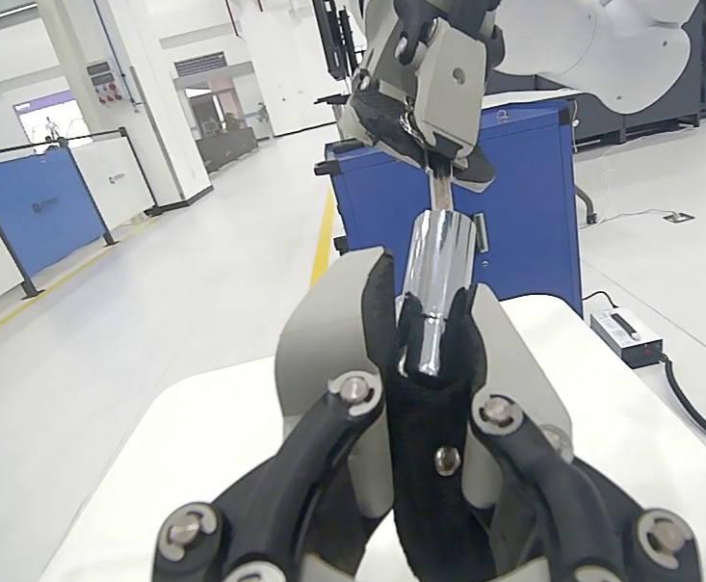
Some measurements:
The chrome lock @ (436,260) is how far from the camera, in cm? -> 12.2 centimeters
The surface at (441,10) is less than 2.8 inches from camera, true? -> nope
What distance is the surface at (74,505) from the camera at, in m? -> 1.501 meters
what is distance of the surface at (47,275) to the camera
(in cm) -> 458.1 centimeters
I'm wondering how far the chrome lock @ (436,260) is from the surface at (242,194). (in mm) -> 6605 millimeters
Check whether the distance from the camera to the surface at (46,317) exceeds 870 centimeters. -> nope
